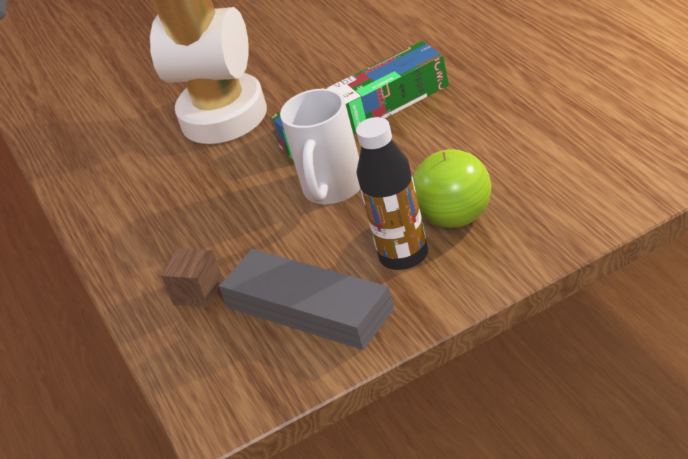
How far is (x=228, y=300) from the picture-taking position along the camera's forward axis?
1186 millimetres

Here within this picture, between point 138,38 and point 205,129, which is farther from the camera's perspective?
point 138,38

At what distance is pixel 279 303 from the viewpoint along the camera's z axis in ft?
3.745

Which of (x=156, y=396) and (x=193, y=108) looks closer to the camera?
(x=156, y=396)

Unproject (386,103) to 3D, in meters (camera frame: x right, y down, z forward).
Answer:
(0.047, -0.139, 1.371)

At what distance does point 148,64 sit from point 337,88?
328mm

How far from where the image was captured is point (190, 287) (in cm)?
119.0

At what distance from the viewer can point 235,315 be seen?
118.5 centimetres

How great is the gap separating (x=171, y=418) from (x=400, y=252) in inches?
10.32

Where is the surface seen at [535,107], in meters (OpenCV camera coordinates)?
(0.207, -0.132, 1.336)

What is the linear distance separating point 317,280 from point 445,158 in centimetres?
16.9

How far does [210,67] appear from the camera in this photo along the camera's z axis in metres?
1.352

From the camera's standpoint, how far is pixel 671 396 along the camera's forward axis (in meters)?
2.001

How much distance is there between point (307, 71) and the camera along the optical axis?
1.490 metres

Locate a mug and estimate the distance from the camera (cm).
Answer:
(322,145), 123.6 cm

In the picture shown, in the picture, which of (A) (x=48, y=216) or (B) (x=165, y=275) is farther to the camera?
(A) (x=48, y=216)

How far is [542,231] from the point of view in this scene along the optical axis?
3.880ft

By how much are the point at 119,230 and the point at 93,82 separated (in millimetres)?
323
